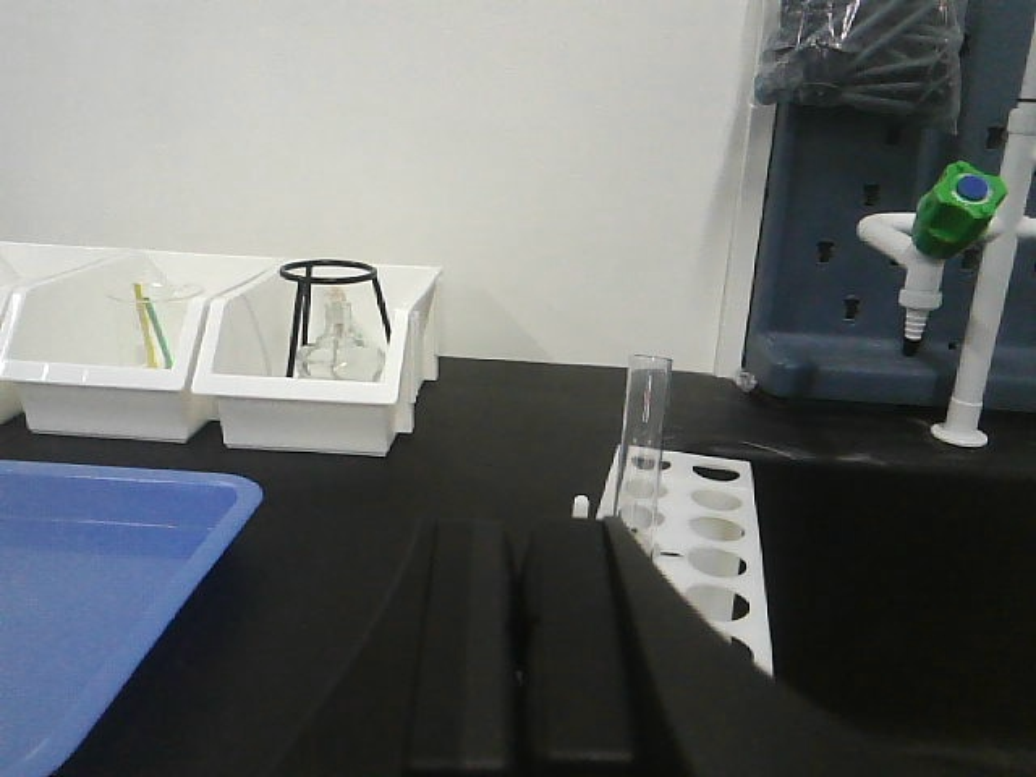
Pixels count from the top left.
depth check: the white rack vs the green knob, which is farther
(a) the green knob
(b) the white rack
(a) the green knob
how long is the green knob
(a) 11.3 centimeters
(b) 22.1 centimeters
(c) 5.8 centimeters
(c) 5.8 centimeters
